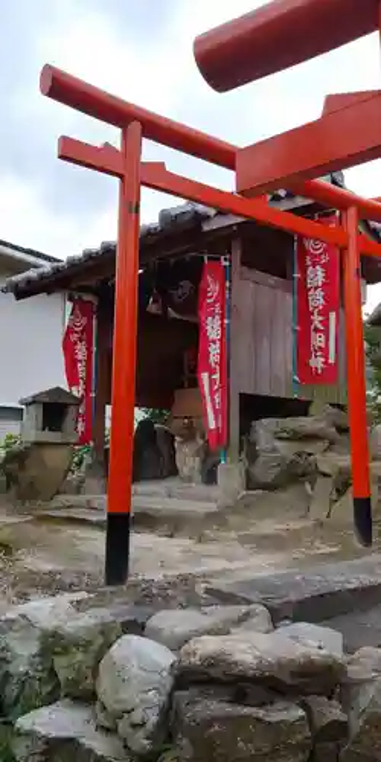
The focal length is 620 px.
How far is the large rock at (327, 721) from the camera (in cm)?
231.4
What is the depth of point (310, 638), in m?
2.695
